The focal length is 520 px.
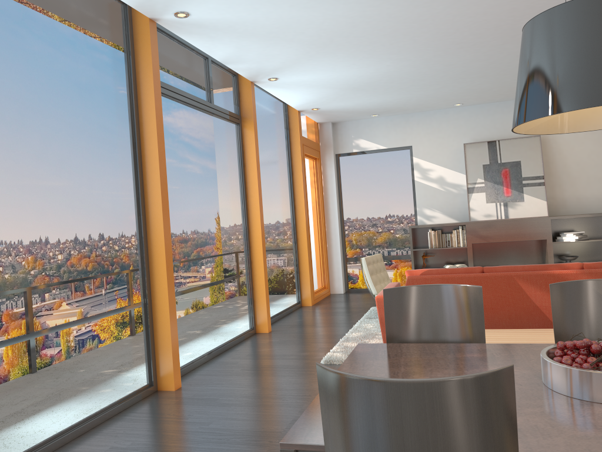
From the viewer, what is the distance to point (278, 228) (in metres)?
7.71

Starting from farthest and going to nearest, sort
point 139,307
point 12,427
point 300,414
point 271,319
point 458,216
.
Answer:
point 458,216 → point 271,319 → point 139,307 → point 300,414 → point 12,427

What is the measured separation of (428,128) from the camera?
361 inches

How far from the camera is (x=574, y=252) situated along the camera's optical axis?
27.5 feet

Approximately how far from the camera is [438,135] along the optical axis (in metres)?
9.13

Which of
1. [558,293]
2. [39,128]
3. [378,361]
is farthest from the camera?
[39,128]

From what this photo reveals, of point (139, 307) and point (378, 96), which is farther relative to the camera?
point (378, 96)

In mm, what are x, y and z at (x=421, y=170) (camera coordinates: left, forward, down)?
(-2139, 9229, -903)

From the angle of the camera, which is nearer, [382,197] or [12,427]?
[12,427]

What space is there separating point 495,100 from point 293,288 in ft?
15.0

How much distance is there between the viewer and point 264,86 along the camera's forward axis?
682 centimetres

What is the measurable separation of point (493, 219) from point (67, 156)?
6.86 m

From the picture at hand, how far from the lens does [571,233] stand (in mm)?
7962

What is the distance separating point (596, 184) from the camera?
27.6 ft

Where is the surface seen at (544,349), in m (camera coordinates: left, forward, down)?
(-0.88, 1.89, 0.46)

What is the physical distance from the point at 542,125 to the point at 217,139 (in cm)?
438

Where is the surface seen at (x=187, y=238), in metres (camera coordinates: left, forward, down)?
(1.12, 5.15, 0.16)

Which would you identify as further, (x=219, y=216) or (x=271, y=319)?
(x=271, y=319)

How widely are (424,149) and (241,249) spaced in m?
4.38

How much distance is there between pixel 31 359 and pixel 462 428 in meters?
2.93

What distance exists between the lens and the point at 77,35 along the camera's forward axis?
3.83m

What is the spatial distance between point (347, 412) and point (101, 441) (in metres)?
2.78

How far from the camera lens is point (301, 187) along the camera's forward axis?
838 cm
